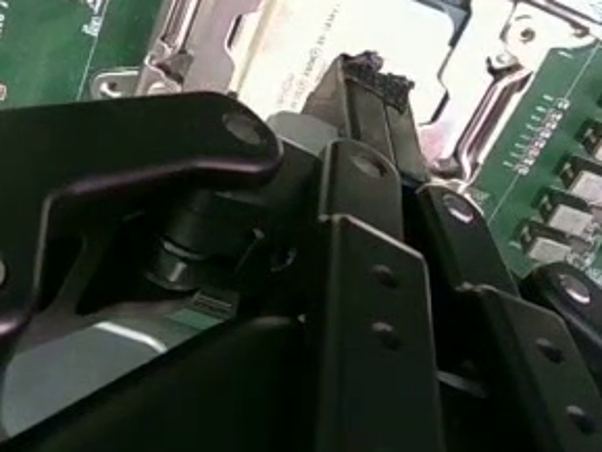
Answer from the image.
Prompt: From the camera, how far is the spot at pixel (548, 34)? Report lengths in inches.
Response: 7.1 in

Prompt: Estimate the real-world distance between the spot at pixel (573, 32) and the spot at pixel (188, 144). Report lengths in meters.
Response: 0.113 m

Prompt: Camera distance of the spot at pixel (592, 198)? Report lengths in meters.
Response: 0.201 m

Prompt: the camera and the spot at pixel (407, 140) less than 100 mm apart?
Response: no

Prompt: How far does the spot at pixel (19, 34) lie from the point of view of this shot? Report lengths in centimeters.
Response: 18.7 cm

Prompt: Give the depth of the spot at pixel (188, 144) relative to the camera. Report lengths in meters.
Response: 0.106 m

